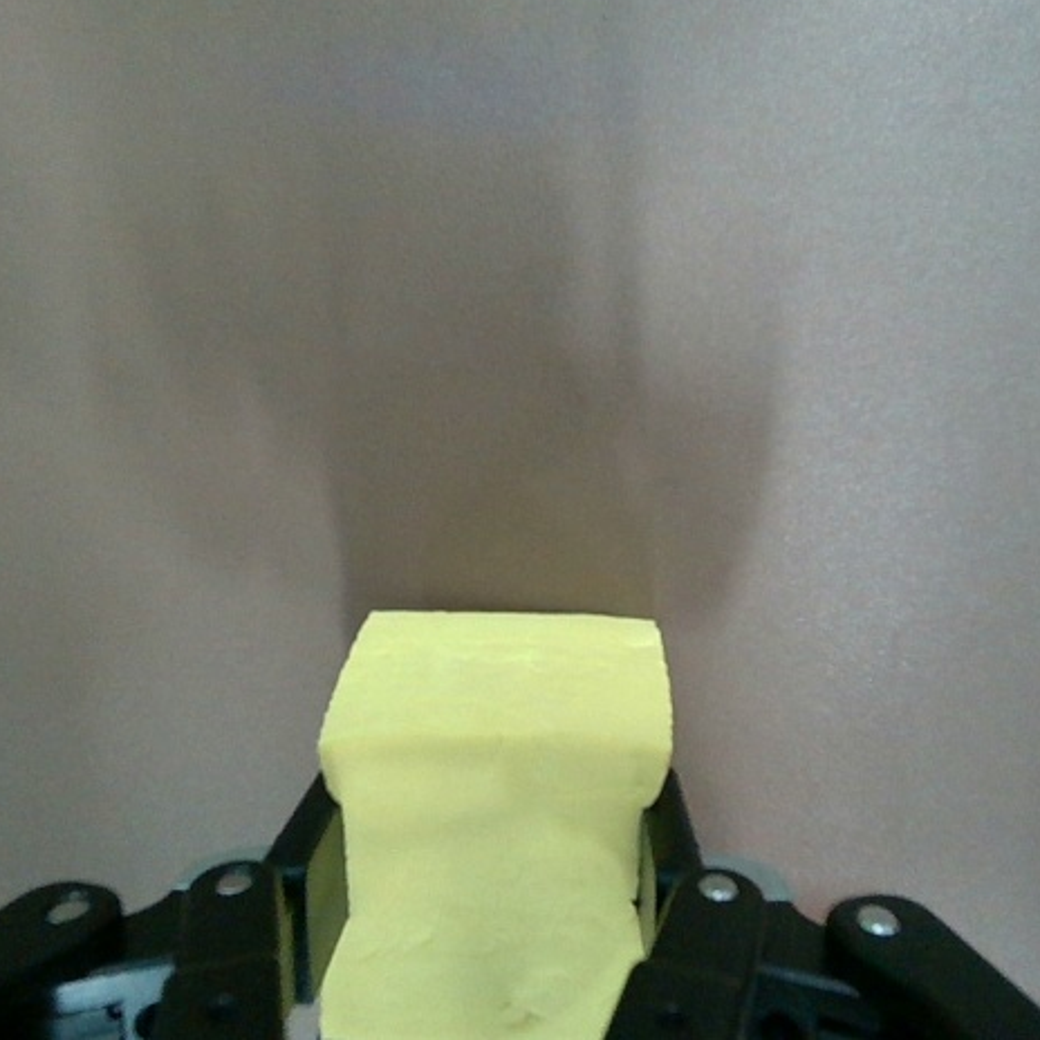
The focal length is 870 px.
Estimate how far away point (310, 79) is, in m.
0.170
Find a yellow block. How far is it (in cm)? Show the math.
Location: (494, 747)
Edge pixels: (346, 825), (637, 825)
Size in pixels = 637 - 346 = 291 px
Real size ~ 4.6 cm
Distance from the camera = focal length * real size / size in pixels = 870 * 4.6 / 291 = 13.8 cm
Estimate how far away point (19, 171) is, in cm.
18.3
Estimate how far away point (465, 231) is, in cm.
17.4
